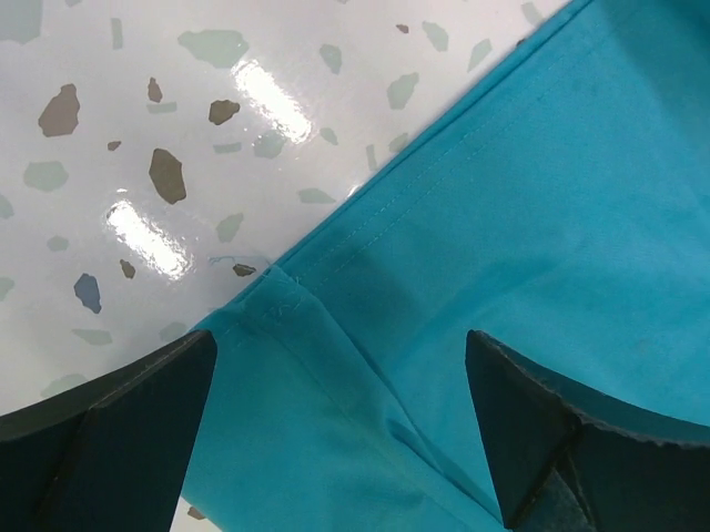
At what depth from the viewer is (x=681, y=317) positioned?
0.214 m

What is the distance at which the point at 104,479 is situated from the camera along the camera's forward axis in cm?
8.4

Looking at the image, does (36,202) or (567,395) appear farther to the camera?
(36,202)

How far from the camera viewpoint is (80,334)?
171 millimetres

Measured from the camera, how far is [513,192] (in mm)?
190

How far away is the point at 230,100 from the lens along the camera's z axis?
0.546ft

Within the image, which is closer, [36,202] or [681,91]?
[36,202]

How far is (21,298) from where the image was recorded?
0.166 meters

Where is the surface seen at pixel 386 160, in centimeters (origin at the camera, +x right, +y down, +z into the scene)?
(1.0, -4.5, 18.0)

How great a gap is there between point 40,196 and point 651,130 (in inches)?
10.20

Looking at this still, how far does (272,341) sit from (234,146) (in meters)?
0.081

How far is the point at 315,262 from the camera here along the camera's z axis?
0.594 ft

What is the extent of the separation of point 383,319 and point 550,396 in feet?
0.348

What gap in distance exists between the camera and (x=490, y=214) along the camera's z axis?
0.190 meters

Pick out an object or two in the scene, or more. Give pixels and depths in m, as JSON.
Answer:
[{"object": "hemmed teal cloth", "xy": [533, 200], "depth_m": 0.192}]

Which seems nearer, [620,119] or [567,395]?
[567,395]

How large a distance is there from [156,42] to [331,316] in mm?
125

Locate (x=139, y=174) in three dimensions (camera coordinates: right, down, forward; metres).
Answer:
(-0.086, -0.037, 0.165)
